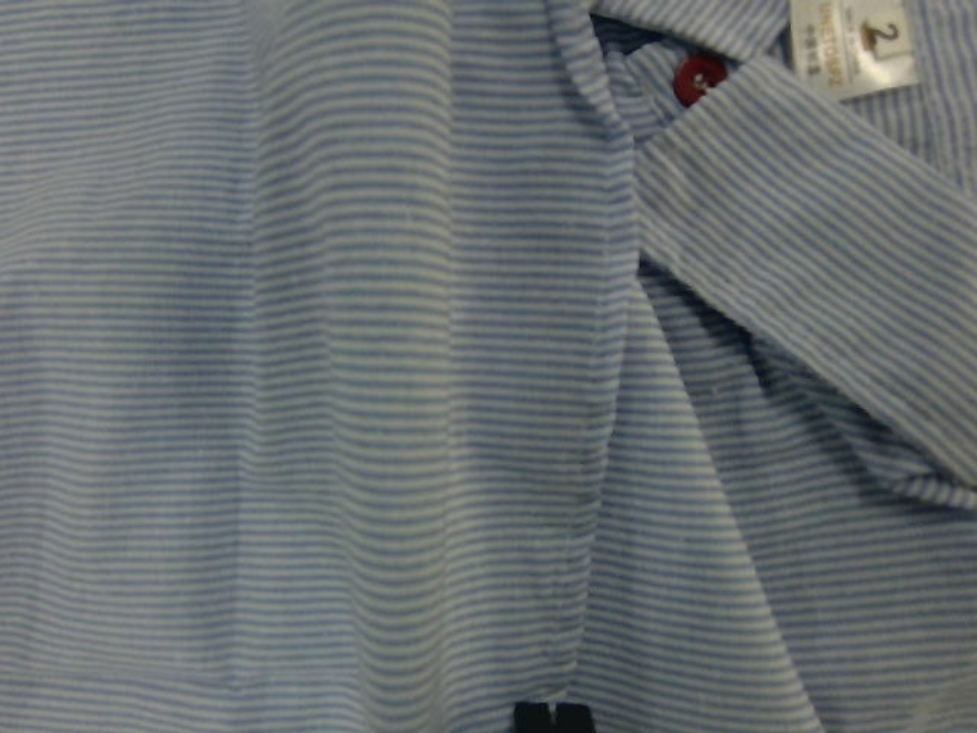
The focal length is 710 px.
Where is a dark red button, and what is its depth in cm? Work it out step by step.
Pixel: (699, 72)
Edge pixels: (675, 93), (717, 59)
Apparent size = √((717 − 675)² + (93 − 59)²) = 54 px
Real size ≈ 1.2 cm
Depth = focal length × real size ÷ apparent size = 710 × 1.2 ÷ 54 = 15.8 cm
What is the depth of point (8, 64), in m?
0.174
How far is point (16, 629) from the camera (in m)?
0.171
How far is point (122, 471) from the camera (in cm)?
16.6
